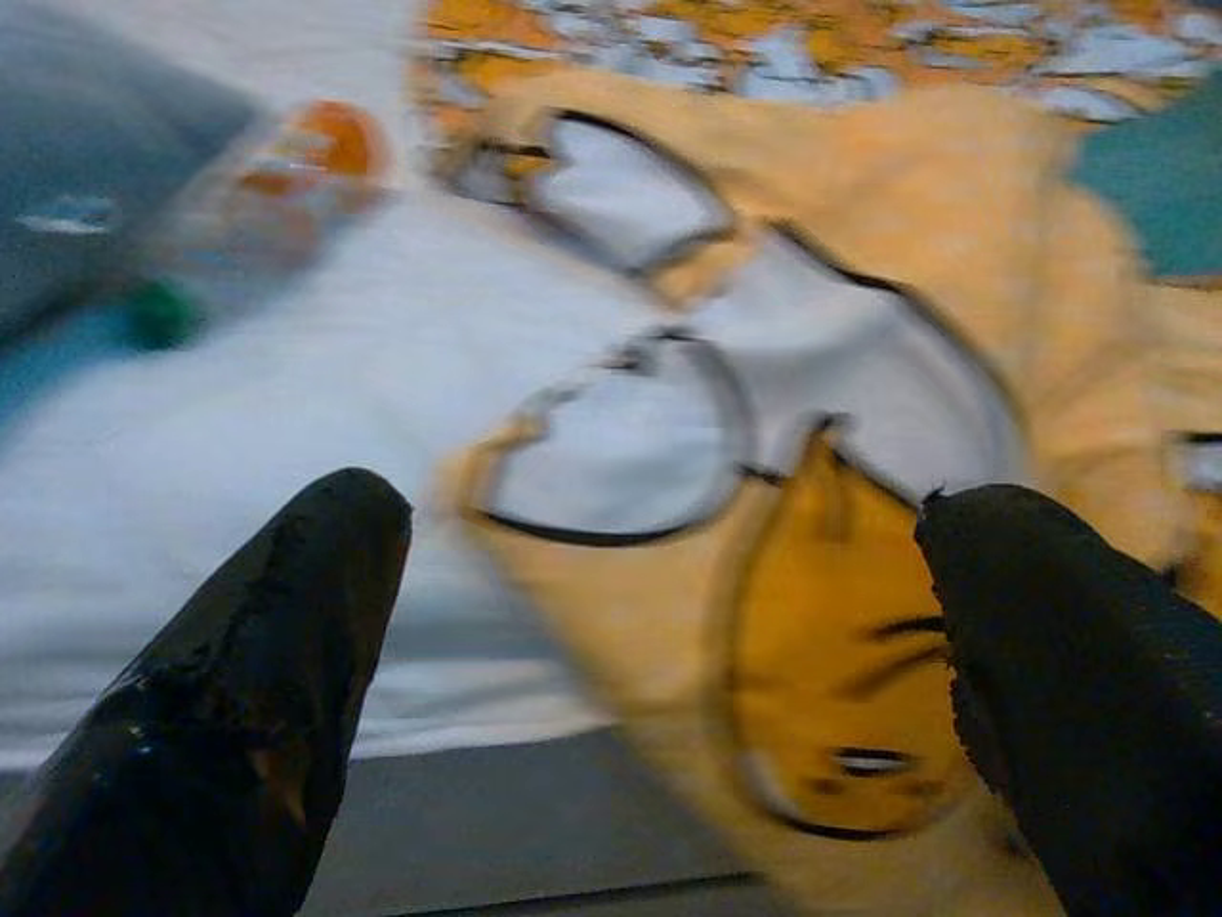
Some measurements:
Is the bottle near 264,214 small enough across to fit a 38 mm opening? (yes/no)
no
Given the grey pillow near 107,128 and the bottle near 264,214, return the one farther from the camera. Reply in plain English.
Measured from the camera, the farther of the grey pillow near 107,128 and the bottle near 264,214 is the bottle.
How far do you reckon the grey pillow near 107,128 is from the bottle near 264,214? Reply in plain English.
Taking depth into account, the grey pillow near 107,128 and the bottle near 264,214 are 76 mm apart.
